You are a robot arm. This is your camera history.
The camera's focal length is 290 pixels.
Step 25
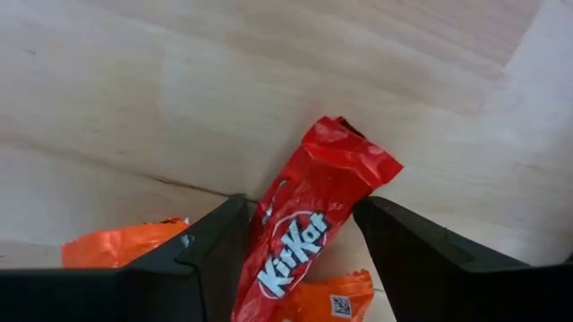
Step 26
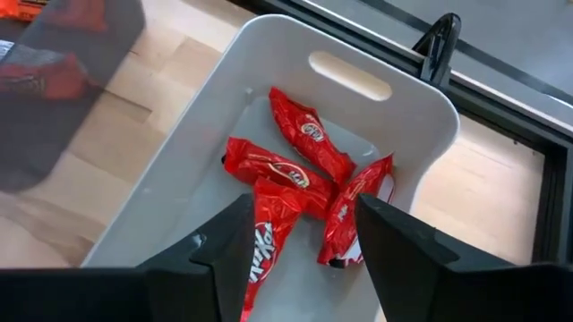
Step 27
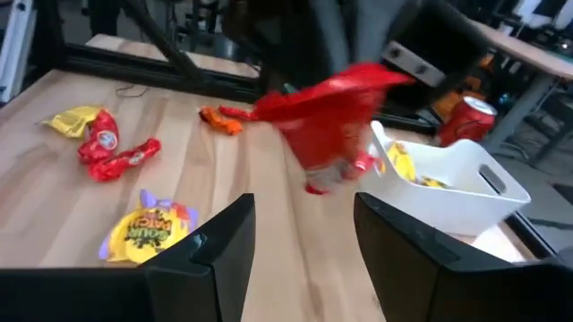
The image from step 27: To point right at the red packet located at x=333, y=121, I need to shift 0 centimetres right and 4 centimetres up.
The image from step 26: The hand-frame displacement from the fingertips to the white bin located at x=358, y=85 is 4 centimetres right, 3 centimetres up and 11 centimetres forward.
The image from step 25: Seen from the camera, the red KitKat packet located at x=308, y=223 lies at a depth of 10 centimetres.
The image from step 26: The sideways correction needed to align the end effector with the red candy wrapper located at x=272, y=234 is 2 centimetres left.
